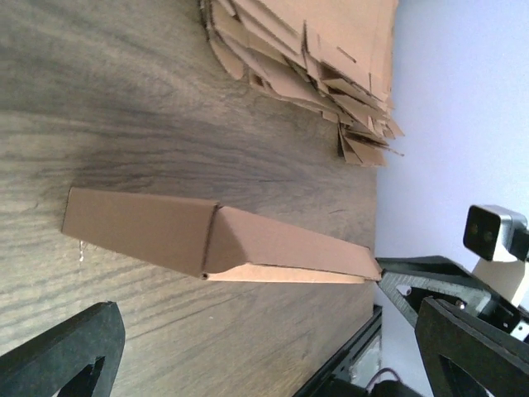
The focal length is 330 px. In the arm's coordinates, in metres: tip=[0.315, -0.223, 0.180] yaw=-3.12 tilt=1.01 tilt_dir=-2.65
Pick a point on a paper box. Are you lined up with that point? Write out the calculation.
Paper box: pixel (202, 239)
Where the gripper would land, going straight down: (39, 254)
Error right in the image ≈ 0.015 m
Error up in the image ≈ 0.018 m
Image right, in the arm's axes = (cos(yaw), sin(yaw)) = (cos(-3.12), sin(-3.12)) = (-1.000, -0.022)
Image up, in the arm's axes = (-sin(yaw), cos(yaw)) = (0.022, -1.000)
Move = error right · image right + error up · image up = 0.015 · (-1.000, -0.022) + 0.018 · (0.022, -1.000) = (-0.015, -0.018) m
New position = tip + move = (0.315, -0.223) + (-0.015, -0.018) = (0.300, -0.241) m
Distance to move = √((-0.015)² + (-0.018)²) = 0.023 m
Lined up (within 0.02 m)? 0.023 ≥ 0.02, so no
